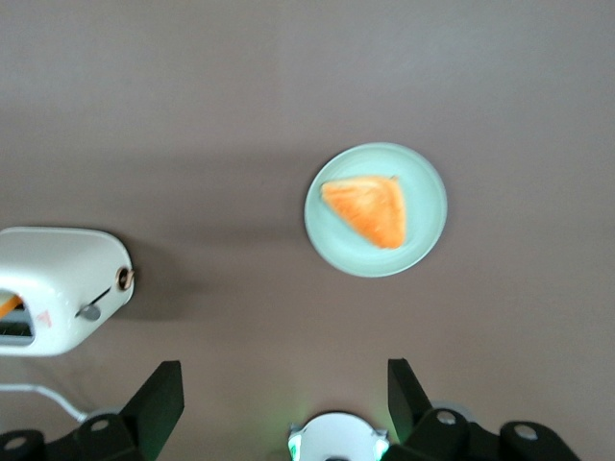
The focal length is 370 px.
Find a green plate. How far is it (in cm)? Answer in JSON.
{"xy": [336, 242], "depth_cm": 56.0}
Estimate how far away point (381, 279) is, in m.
0.588
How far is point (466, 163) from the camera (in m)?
0.522
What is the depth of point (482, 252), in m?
0.564
